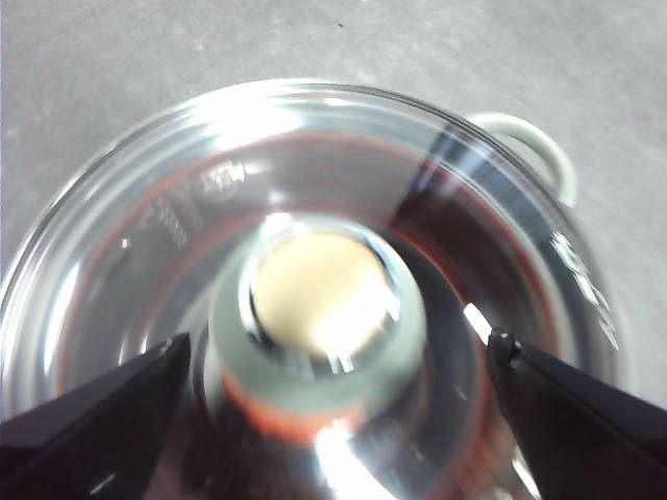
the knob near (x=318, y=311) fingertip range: 12 millimeters
